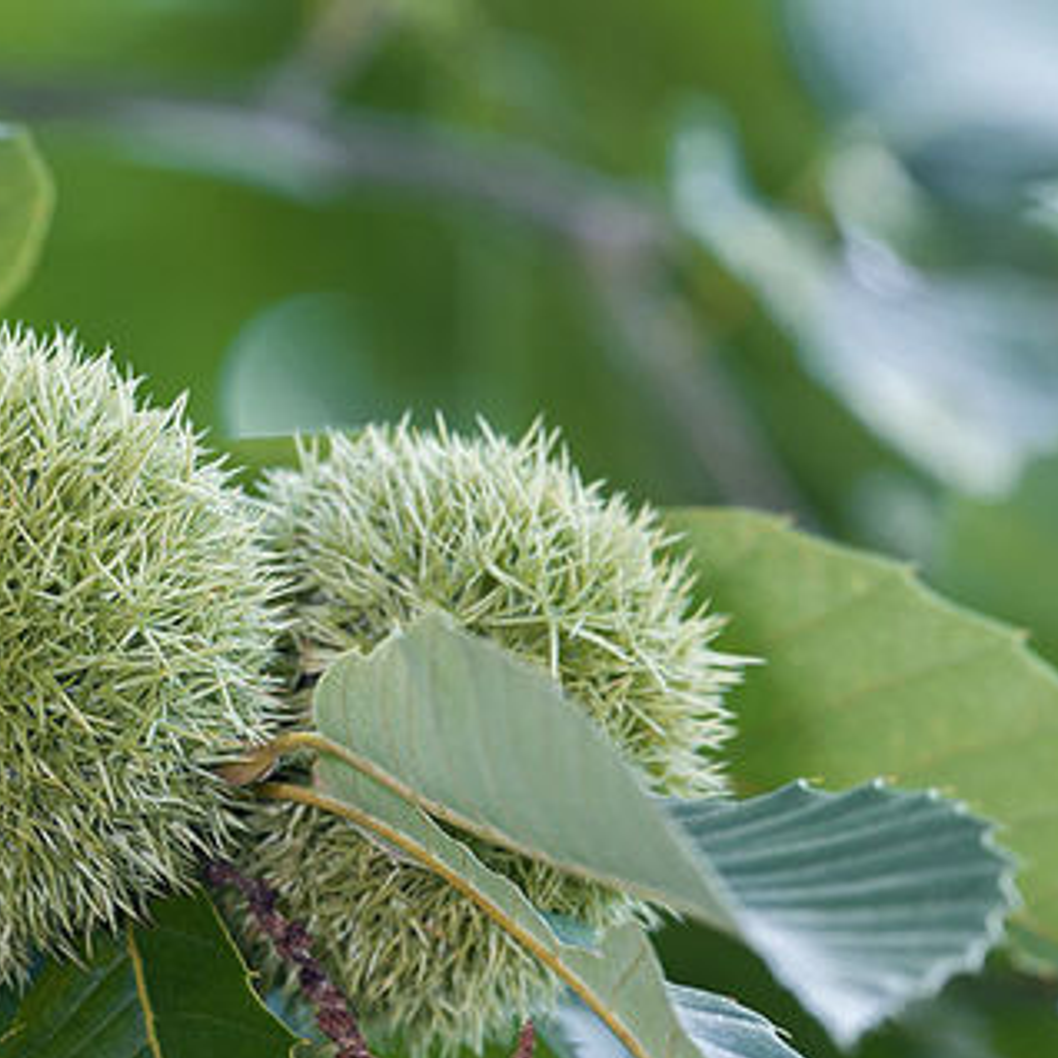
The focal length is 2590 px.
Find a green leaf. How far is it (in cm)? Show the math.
Position in the image: (677, 850)
Edges: (324, 683), (983, 949)
Span in pixels = √((983 − 324)² + (949 − 683)²) = 711 px
Physical span ≈ 5.8 cm
Depth = focal length × physical span ÷ span in pixels = 2590 × 5.8 ÷ 711 = 21.1 cm
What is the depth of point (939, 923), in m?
0.205
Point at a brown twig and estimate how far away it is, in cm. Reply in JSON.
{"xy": [357, 1039], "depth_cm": 25.5}
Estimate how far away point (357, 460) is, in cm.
27.3
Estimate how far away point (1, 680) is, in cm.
23.9
